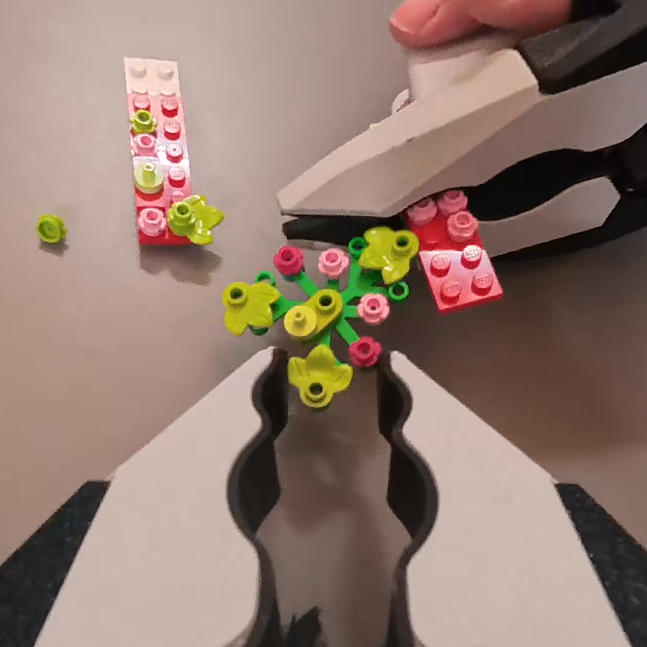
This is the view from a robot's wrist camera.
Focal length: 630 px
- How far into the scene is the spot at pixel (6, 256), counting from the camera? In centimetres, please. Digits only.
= 17.7
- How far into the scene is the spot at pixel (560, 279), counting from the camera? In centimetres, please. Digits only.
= 22.2
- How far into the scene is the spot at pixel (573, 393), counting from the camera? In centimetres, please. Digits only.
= 20.4
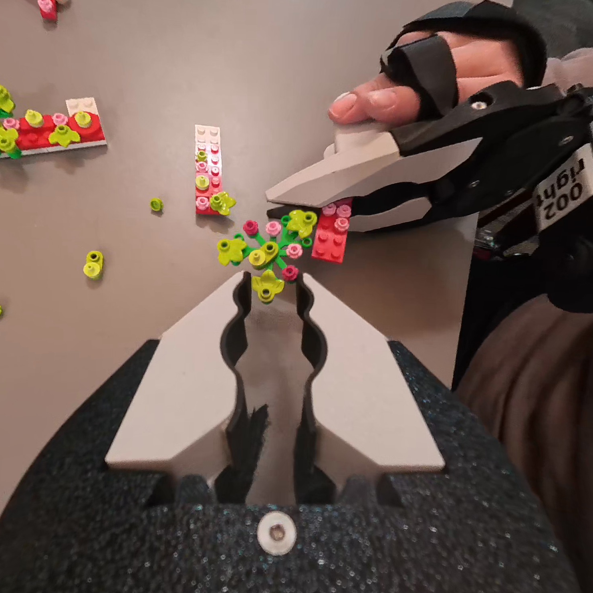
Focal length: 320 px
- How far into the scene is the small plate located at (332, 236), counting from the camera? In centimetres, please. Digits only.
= 17.2
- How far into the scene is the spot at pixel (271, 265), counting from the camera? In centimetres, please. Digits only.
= 15.4
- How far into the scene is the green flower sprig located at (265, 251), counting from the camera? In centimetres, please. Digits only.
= 15.1
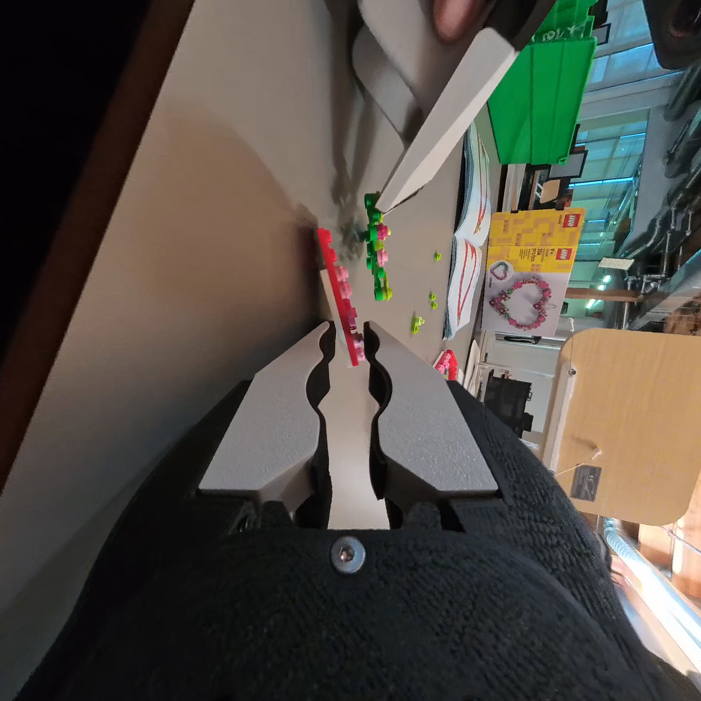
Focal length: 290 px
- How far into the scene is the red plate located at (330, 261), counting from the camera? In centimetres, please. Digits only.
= 12.7
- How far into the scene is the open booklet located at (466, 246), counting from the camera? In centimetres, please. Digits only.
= 38.1
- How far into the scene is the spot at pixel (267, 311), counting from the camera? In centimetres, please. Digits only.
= 11.8
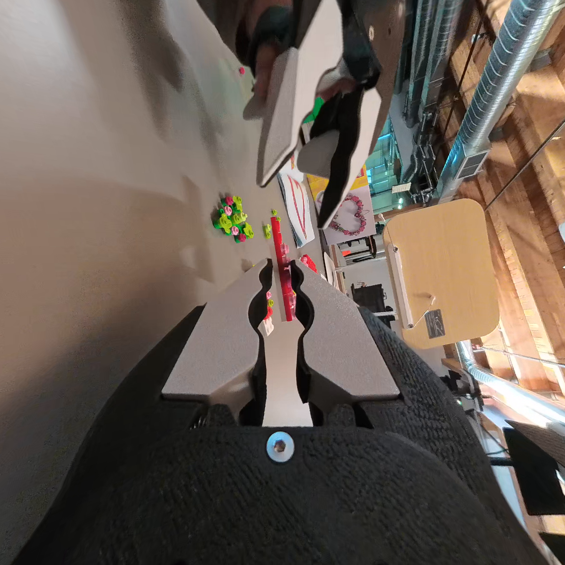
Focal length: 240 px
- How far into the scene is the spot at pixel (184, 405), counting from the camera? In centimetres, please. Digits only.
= 6.2
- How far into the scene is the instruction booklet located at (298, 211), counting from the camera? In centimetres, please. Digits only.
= 43.2
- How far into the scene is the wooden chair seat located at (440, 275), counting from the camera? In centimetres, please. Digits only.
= 57.5
